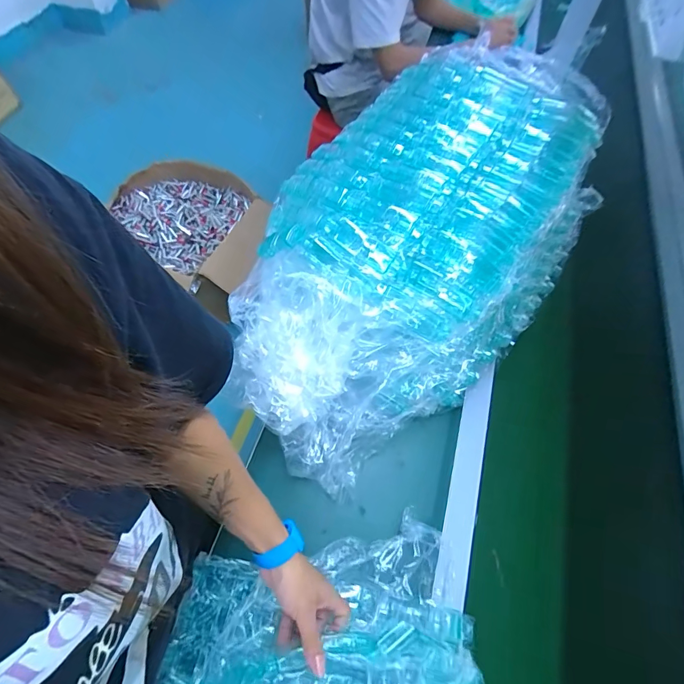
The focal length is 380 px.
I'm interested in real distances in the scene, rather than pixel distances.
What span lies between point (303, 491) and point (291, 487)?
0.069ft

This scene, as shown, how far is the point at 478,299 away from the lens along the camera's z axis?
0.493m

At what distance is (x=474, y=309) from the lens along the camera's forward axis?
493 mm

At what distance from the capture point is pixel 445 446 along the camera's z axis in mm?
601

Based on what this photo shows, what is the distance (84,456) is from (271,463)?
18.79 inches

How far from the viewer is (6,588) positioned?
142 millimetres

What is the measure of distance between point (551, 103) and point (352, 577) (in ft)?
2.595

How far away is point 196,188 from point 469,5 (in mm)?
1265

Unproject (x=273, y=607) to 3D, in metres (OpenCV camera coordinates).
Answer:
(-0.085, 0.330, 0.478)

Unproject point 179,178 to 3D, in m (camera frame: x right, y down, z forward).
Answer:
(-0.734, -0.739, 1.730)

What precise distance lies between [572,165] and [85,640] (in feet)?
2.439

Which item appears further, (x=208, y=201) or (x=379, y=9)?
(x=208, y=201)

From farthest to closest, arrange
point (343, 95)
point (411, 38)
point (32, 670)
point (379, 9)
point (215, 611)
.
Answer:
1. point (411, 38)
2. point (343, 95)
3. point (379, 9)
4. point (215, 611)
5. point (32, 670)

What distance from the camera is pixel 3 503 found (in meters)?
0.145

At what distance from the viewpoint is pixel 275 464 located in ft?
2.038

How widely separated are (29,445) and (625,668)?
0.892m

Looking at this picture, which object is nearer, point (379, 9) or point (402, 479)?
point (402, 479)

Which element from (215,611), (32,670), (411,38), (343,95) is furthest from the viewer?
(411,38)

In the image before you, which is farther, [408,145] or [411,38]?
[411,38]

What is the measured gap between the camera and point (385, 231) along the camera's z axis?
515mm

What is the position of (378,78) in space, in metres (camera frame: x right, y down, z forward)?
(0.118, -0.856, 1.244)

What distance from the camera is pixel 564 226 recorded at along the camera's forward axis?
0.729 meters

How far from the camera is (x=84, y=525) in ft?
0.541
